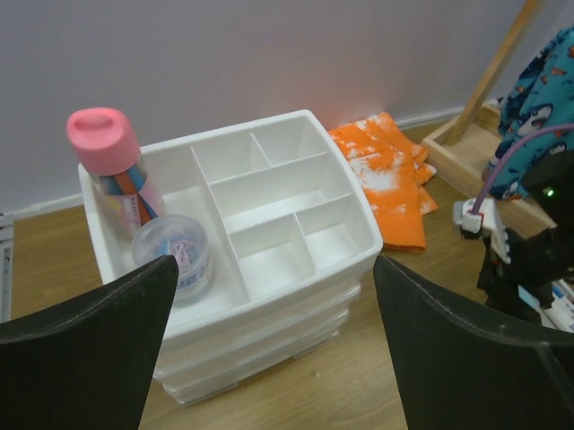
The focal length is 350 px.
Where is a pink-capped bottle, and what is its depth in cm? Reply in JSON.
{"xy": [100, 132], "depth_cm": 23.9}
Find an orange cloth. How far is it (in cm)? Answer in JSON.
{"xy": [389, 166], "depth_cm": 65.0}
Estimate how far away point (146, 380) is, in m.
0.12
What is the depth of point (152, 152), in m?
0.32
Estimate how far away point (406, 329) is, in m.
0.11
